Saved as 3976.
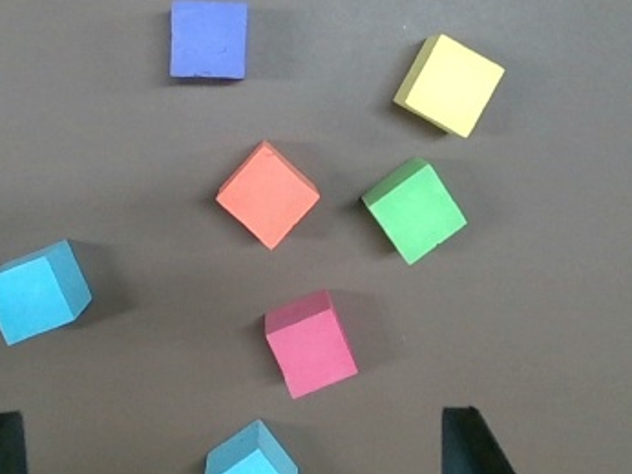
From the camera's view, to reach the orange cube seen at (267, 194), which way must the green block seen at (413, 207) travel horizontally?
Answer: left
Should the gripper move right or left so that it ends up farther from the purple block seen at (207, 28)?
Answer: right
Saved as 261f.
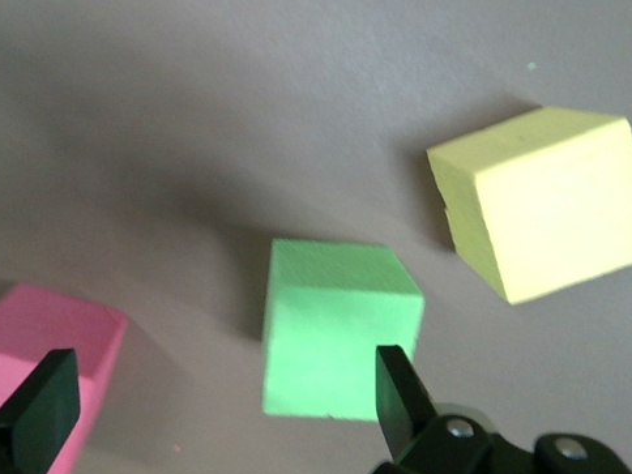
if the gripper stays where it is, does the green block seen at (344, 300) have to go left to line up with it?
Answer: yes
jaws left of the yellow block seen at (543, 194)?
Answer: yes
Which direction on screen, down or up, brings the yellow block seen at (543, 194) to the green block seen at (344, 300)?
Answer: down
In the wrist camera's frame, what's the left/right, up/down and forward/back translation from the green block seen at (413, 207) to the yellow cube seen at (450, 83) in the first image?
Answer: right by 2.8 cm, up by 9.8 cm, back by 0.6 cm
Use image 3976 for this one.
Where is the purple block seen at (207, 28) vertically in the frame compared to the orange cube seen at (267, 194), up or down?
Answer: up
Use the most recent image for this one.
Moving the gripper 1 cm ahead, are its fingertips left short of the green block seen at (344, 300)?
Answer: yes
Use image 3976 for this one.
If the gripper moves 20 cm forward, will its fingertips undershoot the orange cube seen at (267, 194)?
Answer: yes
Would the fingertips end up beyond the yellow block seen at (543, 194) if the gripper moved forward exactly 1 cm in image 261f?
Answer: no
